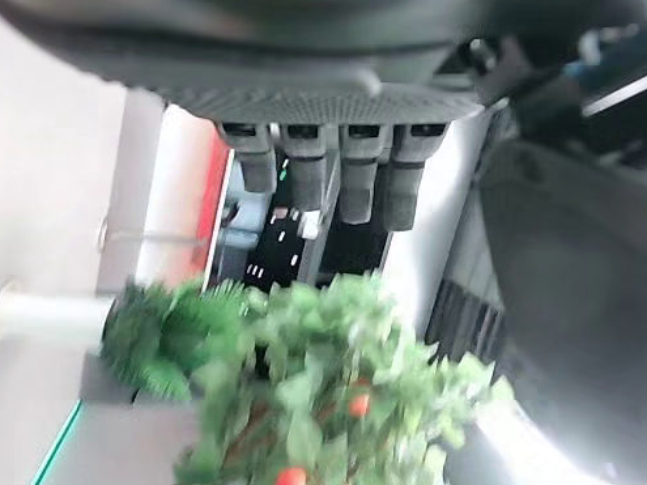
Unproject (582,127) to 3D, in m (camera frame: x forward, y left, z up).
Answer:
(0.066, -0.043, 0.019)

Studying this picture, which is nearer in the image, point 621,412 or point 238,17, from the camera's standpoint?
point 238,17

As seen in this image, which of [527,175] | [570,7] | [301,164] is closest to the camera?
[570,7]

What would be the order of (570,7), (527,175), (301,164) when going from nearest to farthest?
(570,7)
(527,175)
(301,164)

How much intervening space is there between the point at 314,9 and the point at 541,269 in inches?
2.54

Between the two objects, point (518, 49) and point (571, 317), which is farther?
point (571, 317)

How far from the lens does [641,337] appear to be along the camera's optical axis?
6.7 cm

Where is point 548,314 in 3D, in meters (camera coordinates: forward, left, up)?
(0.084, -0.048, -0.015)

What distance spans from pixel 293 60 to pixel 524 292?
0.068 meters

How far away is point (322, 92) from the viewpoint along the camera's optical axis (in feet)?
0.221

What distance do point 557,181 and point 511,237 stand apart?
0.018 meters

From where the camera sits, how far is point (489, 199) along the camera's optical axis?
0.087m

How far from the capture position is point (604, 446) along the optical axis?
8.6 centimetres

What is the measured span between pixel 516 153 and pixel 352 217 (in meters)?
0.113

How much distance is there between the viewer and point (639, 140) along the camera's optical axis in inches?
2.39

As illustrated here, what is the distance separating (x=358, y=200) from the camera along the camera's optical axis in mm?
177

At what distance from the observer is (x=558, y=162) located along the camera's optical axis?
0.222 ft

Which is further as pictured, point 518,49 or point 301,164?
point 301,164

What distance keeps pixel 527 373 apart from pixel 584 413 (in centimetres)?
1.4

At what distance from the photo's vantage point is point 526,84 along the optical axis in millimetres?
64

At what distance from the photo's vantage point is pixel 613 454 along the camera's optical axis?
0.279 ft

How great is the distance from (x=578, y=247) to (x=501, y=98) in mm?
30

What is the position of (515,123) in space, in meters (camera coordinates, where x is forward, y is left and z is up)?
(0.071, -0.035, 0.021)
